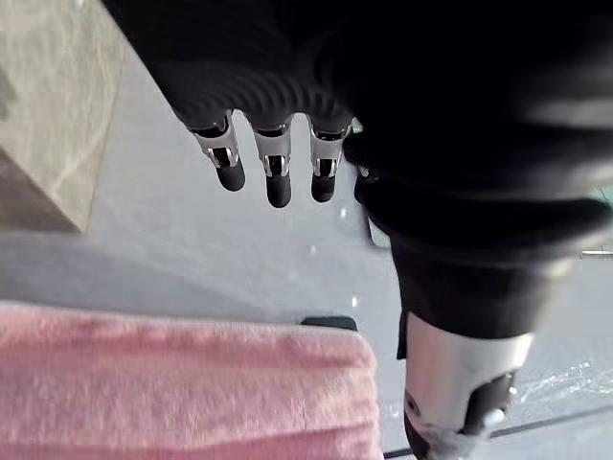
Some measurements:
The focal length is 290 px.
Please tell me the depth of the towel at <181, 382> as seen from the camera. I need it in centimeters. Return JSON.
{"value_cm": 18.3}
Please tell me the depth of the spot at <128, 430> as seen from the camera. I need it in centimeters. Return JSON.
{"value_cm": 16.7}
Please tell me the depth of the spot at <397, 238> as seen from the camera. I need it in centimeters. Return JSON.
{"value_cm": 6.6}
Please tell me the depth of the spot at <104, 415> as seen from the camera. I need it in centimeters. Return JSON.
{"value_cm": 16.7}
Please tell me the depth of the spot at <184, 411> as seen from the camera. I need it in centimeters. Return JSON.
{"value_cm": 17.9}
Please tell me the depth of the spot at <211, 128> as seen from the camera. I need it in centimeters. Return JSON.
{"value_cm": 11.3}
